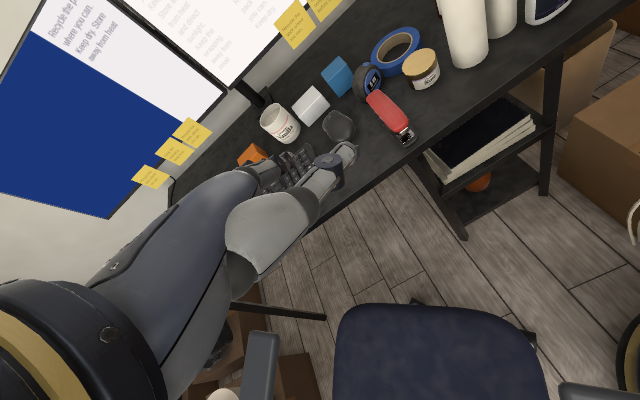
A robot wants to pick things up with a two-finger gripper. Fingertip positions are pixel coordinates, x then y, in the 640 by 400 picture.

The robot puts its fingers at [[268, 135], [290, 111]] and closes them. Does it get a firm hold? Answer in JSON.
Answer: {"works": true}

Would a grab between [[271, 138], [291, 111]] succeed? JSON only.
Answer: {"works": true}

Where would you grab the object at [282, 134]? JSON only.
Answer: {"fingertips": [[270, 137], [291, 111]]}

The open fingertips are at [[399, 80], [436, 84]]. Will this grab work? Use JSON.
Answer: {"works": true}

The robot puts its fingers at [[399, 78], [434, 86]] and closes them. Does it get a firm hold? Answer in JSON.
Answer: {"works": true}

